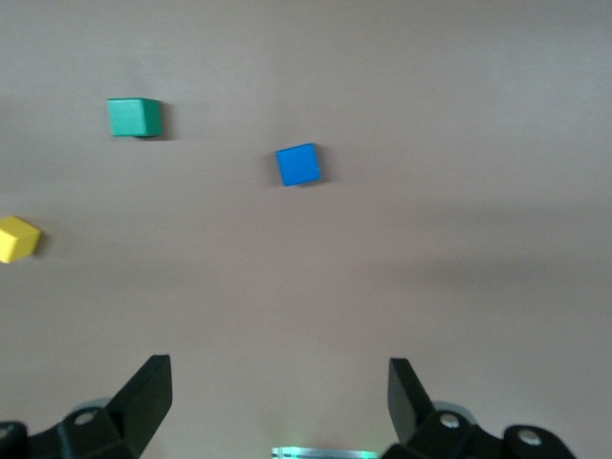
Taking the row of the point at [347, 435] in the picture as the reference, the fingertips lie above it.
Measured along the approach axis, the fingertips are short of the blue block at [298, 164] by 0.353 meters.
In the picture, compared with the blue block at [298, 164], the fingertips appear lower.
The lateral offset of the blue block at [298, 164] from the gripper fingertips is 0.001 meters to the right.
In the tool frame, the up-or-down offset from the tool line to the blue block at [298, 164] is 0.109 meters up.
